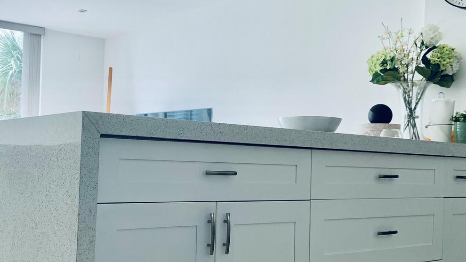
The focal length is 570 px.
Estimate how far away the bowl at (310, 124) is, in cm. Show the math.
Opposite edges: (278, 119), (340, 124)
True span ≈ 27.8 cm
Apparent span = √((340 − 278)² + (124 − 119)²) = 62 px
Depth = focal length × true span ÷ apparent span = 570 × 27.8 ÷ 62 = 255.6 cm
